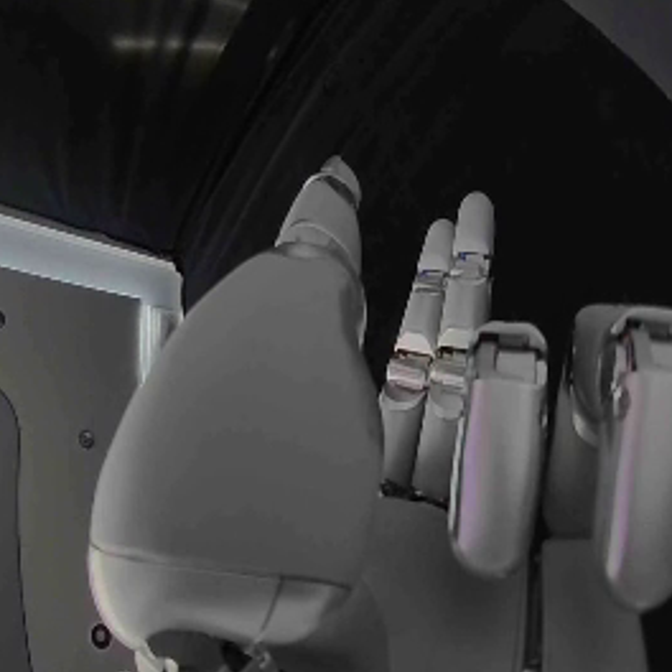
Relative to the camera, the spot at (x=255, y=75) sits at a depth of 999 mm.
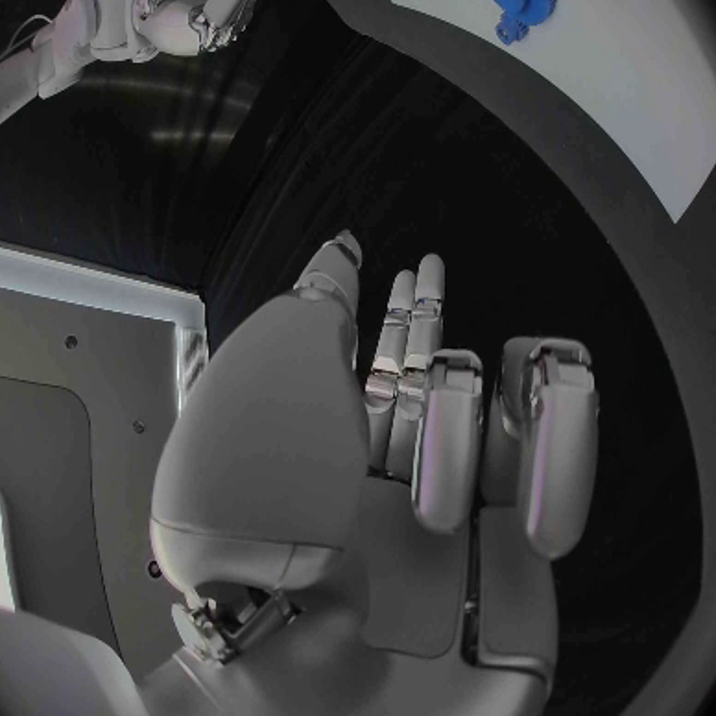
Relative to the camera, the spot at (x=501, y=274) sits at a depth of 393 mm.
